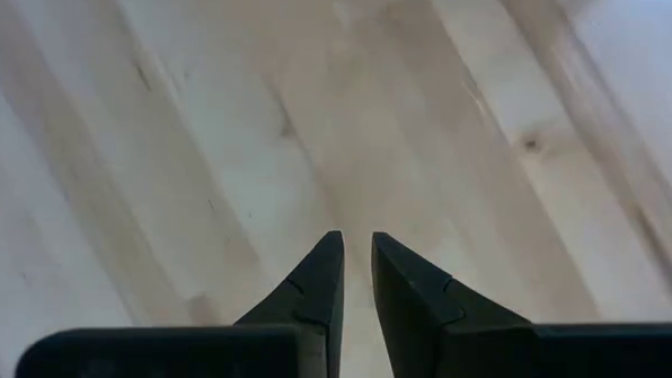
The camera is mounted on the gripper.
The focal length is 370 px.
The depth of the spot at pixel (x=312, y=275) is 7.7 cm.
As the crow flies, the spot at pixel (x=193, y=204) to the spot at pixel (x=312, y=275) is 12.0 cm.
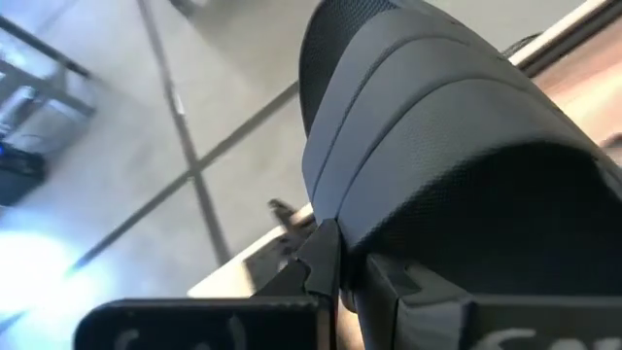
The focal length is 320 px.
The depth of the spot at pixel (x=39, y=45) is 264.2 cm.
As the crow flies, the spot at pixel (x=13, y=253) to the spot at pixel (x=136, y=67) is 180.7 cm.
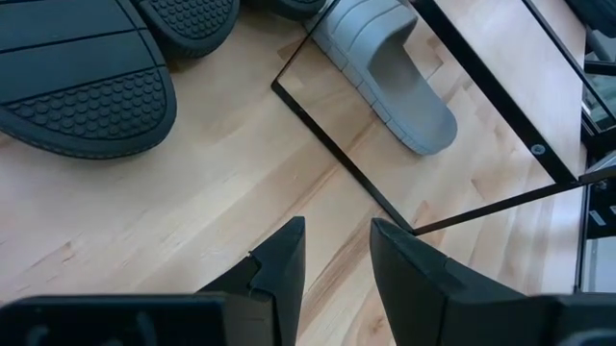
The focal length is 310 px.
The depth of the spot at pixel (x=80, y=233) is 18.0 cm.
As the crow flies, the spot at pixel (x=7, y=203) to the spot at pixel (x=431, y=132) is 35.0 cm.
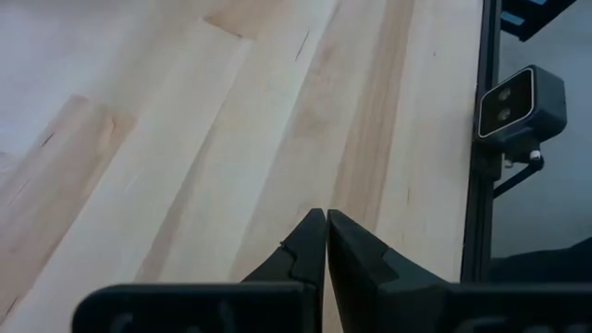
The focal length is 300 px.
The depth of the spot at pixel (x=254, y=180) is 19.0 cm.
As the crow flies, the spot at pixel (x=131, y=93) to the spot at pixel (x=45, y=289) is 12.0 cm.
